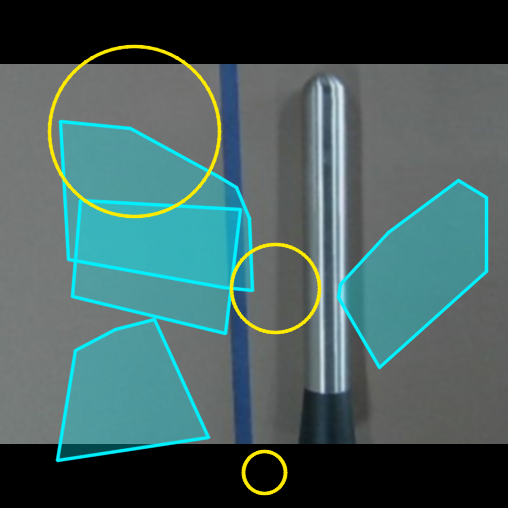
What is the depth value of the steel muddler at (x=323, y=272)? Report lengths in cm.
37.9cm
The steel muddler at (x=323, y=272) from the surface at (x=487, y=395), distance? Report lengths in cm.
12.5cm
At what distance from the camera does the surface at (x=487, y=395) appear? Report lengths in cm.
40.7cm
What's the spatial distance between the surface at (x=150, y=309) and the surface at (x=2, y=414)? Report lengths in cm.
10.3cm
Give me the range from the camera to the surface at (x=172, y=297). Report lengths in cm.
38.1cm
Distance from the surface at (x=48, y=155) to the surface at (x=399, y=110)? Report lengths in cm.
20.0cm
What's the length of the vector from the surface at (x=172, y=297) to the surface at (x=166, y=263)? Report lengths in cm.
1.9cm
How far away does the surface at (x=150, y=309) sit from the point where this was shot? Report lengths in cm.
38.1cm
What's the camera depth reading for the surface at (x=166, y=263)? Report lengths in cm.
37.8cm
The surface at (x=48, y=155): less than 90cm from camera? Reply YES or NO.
YES
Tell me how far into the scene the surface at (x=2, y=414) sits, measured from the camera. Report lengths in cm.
38.1cm
